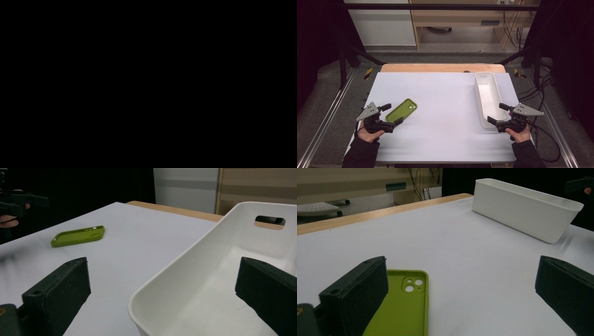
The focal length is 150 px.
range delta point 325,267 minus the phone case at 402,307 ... 42 mm.
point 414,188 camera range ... 1599 mm.
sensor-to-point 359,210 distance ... 1774 mm.
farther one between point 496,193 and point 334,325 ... Point 496,193.
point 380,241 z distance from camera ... 315 mm.
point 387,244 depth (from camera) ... 310 mm.
